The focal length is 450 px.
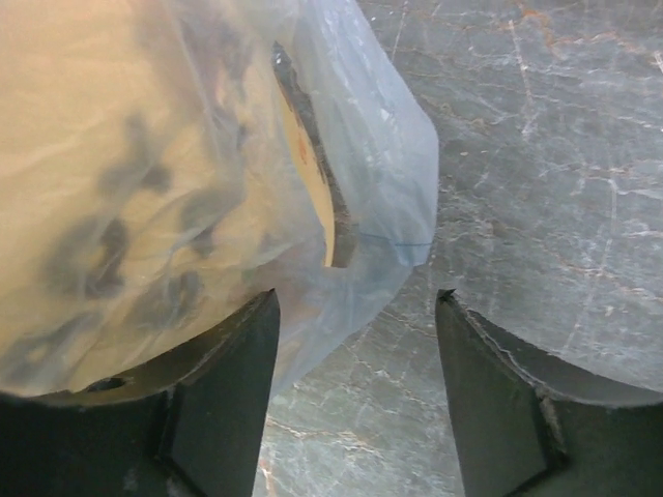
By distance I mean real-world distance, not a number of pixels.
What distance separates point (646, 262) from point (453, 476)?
0.156 m

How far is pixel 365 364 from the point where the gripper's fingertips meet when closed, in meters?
0.118

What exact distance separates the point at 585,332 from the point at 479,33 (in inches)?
7.78

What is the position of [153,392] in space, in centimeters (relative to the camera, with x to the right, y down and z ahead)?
(-2.6, 2.2, 6.8)

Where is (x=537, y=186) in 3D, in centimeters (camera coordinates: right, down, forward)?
(12.1, -3.6, 25.4)

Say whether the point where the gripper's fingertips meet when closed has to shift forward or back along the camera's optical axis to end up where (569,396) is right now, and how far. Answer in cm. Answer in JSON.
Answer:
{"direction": "back", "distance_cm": 8.8}

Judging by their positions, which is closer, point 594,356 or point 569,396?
point 569,396

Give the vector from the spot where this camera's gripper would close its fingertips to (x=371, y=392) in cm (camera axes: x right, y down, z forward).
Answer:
(1.4, 6.4, 10.2)

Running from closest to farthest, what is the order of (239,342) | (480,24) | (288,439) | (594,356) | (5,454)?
(5,454) < (239,342) < (594,356) < (288,439) < (480,24)

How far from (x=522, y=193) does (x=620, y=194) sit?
0.174 ft

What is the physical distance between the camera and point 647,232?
234 mm

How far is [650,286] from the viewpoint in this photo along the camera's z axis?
0.228 meters

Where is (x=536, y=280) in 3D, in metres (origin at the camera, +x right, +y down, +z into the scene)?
(0.115, 0.018, 0.243)

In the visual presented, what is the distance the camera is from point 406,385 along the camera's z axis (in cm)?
24.8

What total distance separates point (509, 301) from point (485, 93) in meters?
0.131

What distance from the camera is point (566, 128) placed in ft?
0.845

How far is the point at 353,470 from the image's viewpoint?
245 millimetres

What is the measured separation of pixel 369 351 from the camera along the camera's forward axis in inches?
10.13

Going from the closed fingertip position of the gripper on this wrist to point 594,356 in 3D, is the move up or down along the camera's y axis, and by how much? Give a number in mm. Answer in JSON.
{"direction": "down", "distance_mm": 40}

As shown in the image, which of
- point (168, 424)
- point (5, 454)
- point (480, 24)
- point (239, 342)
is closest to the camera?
point (5, 454)

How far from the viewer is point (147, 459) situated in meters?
0.062

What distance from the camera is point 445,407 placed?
24.0cm

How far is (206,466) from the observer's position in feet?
0.264

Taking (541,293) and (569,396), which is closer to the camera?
(569,396)

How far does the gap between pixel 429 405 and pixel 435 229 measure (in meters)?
0.100

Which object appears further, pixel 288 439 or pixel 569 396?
pixel 288 439
